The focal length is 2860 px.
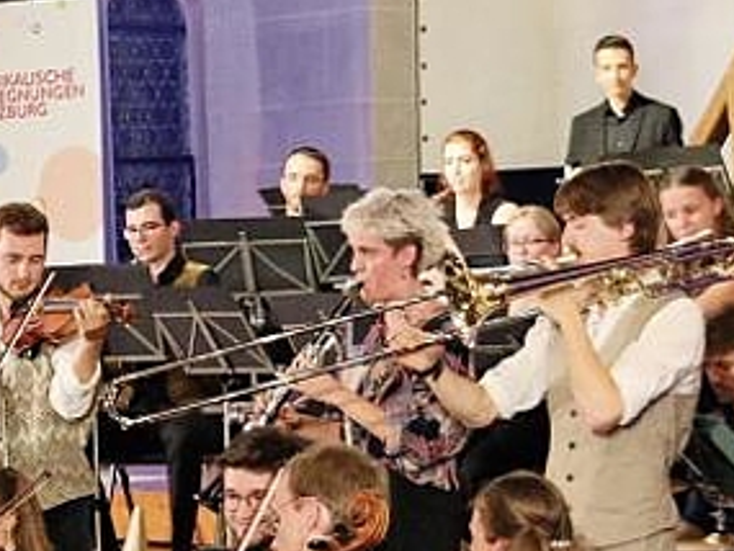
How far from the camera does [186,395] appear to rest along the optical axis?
8.42 m

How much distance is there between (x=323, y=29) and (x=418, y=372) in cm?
612

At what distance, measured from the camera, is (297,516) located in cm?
515

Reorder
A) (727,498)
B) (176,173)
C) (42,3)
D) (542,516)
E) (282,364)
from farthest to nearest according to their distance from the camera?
(176,173) > (42,3) > (282,364) > (727,498) > (542,516)

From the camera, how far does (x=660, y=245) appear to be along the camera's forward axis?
6.05 metres

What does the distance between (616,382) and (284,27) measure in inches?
274

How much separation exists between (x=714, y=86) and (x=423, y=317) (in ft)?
19.2

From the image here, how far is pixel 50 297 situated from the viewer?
22.5ft

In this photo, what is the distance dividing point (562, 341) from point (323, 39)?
22.0 feet

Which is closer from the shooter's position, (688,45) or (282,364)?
(282,364)

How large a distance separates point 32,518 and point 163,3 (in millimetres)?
7685

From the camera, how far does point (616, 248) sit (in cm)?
566

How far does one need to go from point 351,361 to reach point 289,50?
6.25 metres

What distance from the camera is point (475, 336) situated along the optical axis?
6430 mm

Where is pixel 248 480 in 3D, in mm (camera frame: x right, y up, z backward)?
(-244, -422, -5871)

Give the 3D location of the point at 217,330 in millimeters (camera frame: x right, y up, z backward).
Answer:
(-410, -152, -7852)

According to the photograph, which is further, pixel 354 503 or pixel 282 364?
pixel 282 364

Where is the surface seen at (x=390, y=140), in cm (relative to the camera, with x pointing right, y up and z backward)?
(10, 57, -1205)

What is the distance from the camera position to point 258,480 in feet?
19.2

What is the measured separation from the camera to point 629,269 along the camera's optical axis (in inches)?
225

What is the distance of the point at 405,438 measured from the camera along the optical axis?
6321 millimetres

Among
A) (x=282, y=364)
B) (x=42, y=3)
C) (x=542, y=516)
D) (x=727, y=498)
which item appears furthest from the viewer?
(x=42, y=3)

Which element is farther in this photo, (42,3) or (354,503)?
(42,3)
